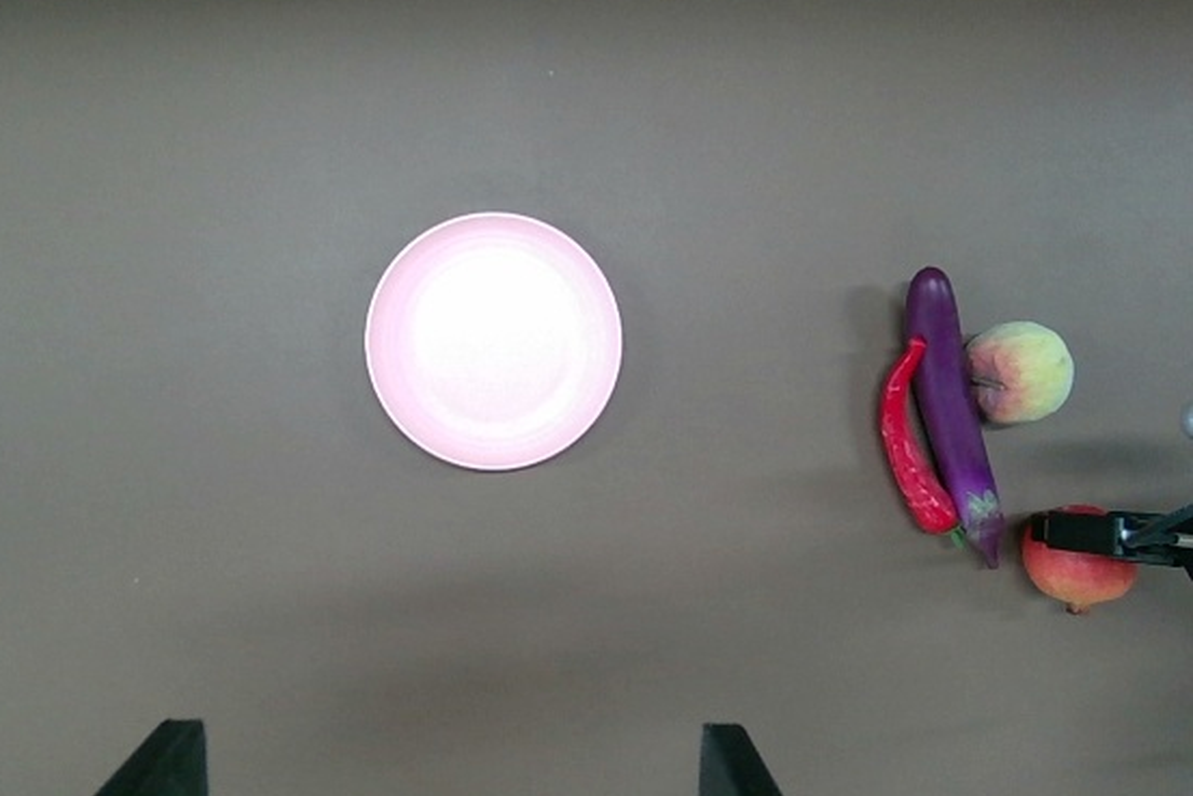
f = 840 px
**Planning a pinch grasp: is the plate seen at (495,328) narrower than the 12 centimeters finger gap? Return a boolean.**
False

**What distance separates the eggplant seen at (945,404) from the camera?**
65.7 centimeters.

